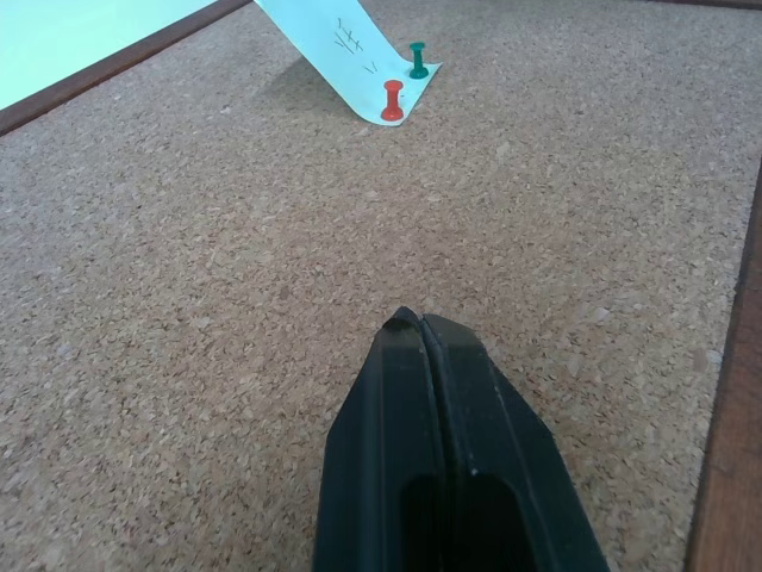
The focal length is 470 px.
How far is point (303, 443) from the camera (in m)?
0.09
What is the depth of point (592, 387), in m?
0.10
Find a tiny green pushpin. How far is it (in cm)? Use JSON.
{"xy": [419, 72], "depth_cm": 19.0}
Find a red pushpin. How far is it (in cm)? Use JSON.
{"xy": [393, 113], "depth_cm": 17.1}
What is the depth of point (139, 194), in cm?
15.5
